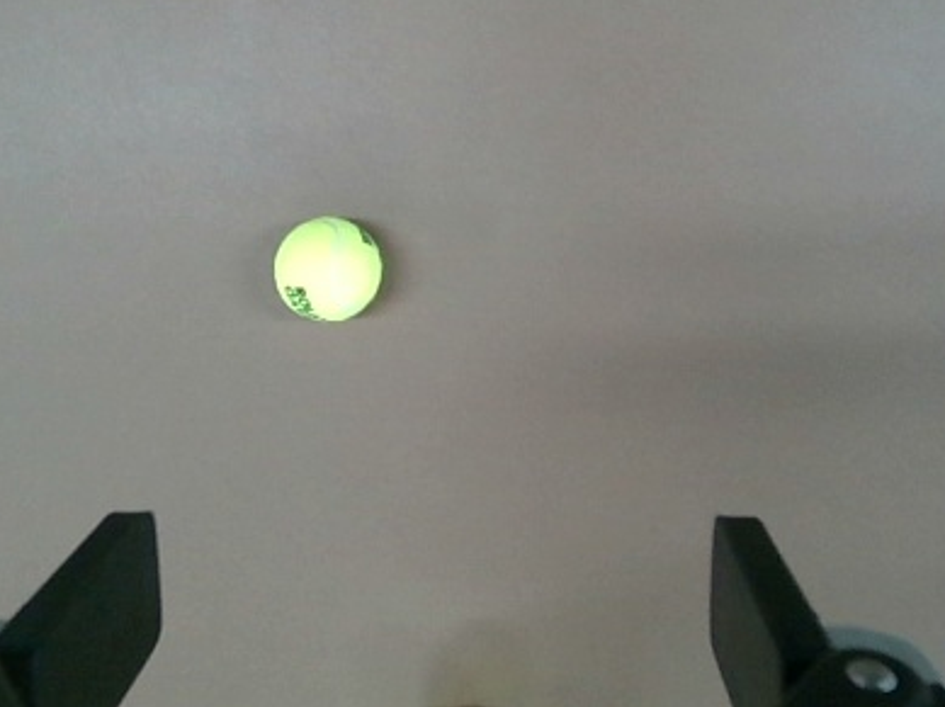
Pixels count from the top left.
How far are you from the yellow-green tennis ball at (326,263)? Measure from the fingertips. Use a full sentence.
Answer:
The yellow-green tennis ball at (326,263) sits 439 mm from the gripper's fingertips.
